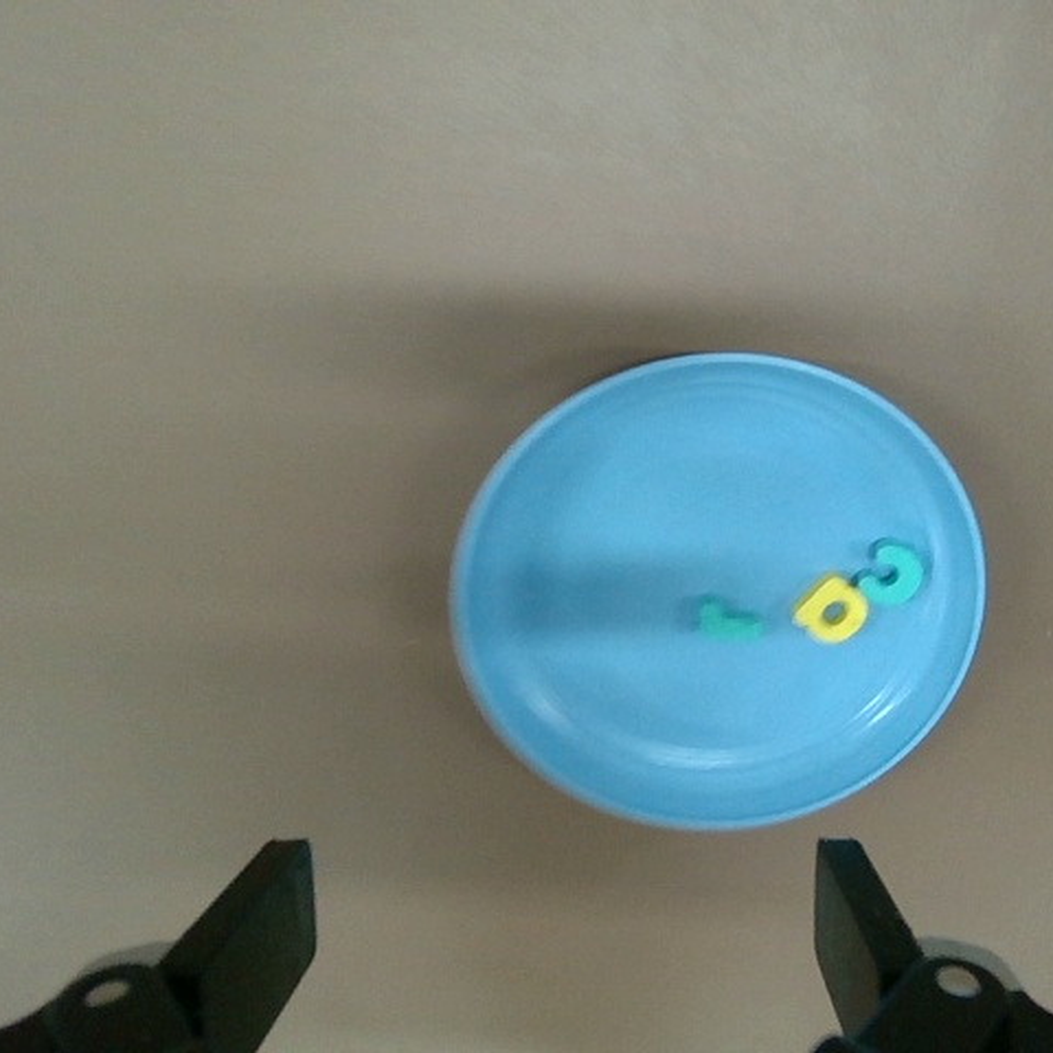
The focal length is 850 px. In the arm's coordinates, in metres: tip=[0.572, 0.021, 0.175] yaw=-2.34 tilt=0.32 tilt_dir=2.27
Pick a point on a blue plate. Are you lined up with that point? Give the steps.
Blue plate: at (646, 547)
Where the gripper would land: (606, 517)
Offset right in the picture ~ 0.015 m
Offset up in the picture ~ -0.012 m
Picture right, in the arm's axes = (cos(yaw), sin(yaw)) = (cos(-2.34), sin(-2.34)) = (-0.696, -0.718)
Picture up, in the arm's axes = (-sin(yaw), cos(yaw)) = (0.718, -0.696)
Move = offset right * picture right + offset up * picture up = 0.015 * (-0.696, -0.718) + (-0.012) * (0.718, -0.696) = (-0.019, -0.002) m
Goal = tip + move = (0.572, 0.021) + (-0.019, -0.002) = (0.553, 0.019) m
Distance to move = sqrt((-0.019)**2 + (-0.002)**2) = 0.019 m
Lined up (within 0.02 m)? 0.019 < 0.02, so yes
